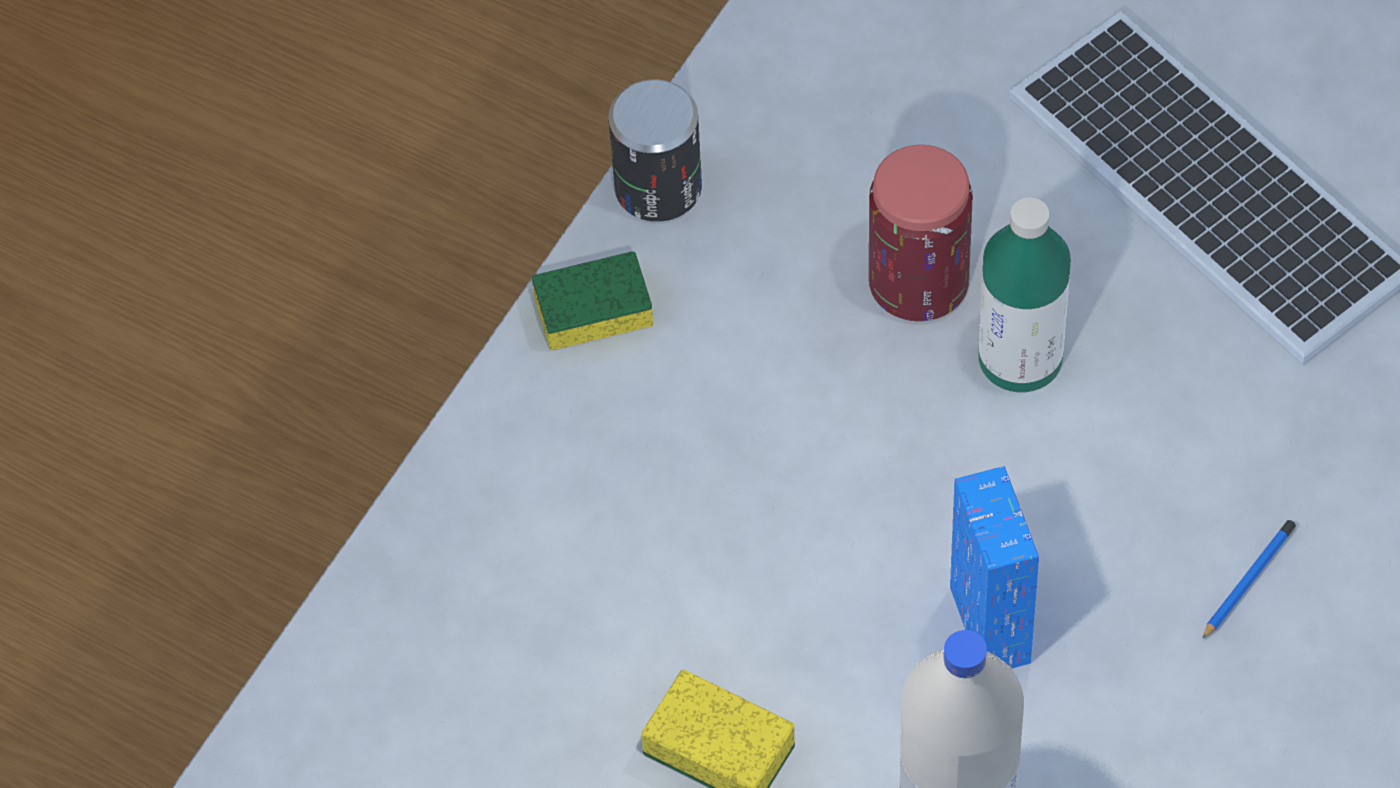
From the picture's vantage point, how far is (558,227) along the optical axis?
427.0cm

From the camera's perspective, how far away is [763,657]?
3.23 metres

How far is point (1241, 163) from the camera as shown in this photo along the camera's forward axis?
344.2 cm

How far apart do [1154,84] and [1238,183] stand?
0.12 m

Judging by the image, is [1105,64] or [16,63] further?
[16,63]

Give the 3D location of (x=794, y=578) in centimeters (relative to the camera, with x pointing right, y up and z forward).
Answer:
(7.5, -14.7, 326.4)

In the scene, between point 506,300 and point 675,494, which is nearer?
point 675,494

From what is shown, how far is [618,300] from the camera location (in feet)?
11.06

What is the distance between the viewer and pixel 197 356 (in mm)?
4200

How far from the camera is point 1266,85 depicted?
3505 millimetres

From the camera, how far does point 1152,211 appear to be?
3.42m

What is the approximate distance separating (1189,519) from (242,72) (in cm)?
148.5

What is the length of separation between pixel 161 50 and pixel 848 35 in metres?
1.12

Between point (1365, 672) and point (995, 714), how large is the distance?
429 mm

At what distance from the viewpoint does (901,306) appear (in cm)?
336.8

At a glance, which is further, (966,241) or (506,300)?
(506,300)

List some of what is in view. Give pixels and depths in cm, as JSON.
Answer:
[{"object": "sponge", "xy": [717, 736], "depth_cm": 315.1}, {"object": "keyboard", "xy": [1212, 185], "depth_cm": 343.1}]

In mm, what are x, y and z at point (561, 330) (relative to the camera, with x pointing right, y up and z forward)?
(-114, 52, 3362)
